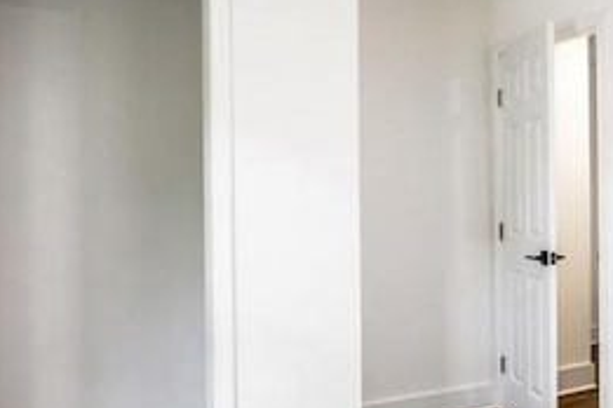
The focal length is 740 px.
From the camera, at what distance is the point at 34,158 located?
351 centimetres

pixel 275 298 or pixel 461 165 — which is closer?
pixel 275 298

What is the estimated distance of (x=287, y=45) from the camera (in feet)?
9.93

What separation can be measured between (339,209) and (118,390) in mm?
1357

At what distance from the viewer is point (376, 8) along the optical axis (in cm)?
404

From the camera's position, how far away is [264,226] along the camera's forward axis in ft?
9.81

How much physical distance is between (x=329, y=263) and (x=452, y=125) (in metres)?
1.52

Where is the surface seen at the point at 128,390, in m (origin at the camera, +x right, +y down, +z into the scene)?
(-0.77, 0.84, 3.67)

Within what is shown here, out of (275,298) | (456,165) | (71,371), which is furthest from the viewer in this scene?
(456,165)

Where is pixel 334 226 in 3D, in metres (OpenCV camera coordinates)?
(0.13, 0.09, 3.12)

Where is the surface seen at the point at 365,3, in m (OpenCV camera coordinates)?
(0.33, -1.08, 4.01)

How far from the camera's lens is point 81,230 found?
11.8 feet

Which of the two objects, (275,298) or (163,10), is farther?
(163,10)

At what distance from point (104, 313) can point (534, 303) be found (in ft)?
6.73

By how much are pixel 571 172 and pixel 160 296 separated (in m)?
2.60

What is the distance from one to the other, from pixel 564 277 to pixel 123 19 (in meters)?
2.94

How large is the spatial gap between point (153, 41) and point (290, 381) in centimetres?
172

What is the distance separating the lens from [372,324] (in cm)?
406

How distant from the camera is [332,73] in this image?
3.11 metres

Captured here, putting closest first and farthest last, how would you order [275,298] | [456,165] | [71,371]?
[275,298] < [71,371] < [456,165]

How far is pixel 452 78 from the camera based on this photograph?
4.23 metres

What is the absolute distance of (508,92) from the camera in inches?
160

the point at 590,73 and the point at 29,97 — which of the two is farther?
the point at 590,73
